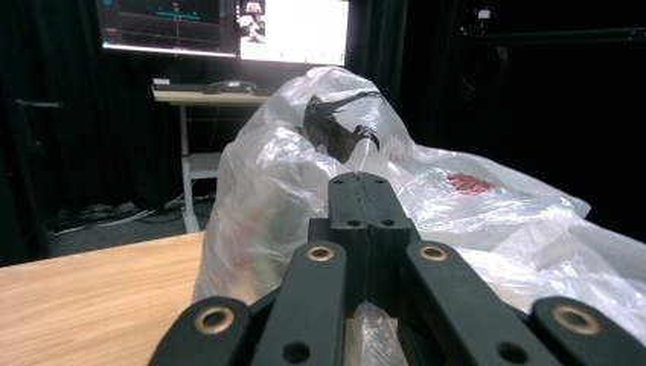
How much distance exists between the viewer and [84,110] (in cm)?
170.5

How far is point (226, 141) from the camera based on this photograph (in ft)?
6.586

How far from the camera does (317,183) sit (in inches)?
5.28

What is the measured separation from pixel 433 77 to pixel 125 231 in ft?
5.620

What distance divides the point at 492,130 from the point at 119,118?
6.015 feet

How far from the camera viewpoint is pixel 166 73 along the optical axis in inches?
66.72

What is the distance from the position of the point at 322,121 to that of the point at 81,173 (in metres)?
2.084

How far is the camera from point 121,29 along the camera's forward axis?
57.31 inches

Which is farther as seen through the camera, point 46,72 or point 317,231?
point 46,72

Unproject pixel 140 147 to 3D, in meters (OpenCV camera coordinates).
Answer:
(-0.996, -0.200, 1.797)

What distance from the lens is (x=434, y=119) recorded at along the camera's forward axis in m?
1.527

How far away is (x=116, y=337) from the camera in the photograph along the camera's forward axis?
1.118ft

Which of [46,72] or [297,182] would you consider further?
[46,72]

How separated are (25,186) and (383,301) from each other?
1.539 metres

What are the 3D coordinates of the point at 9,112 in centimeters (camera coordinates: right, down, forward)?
(-104.0, -23.8, 109.0)

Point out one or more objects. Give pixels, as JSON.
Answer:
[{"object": "bag", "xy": [471, 221]}]

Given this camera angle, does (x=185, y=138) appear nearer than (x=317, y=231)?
No

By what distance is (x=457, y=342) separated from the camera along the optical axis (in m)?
0.050
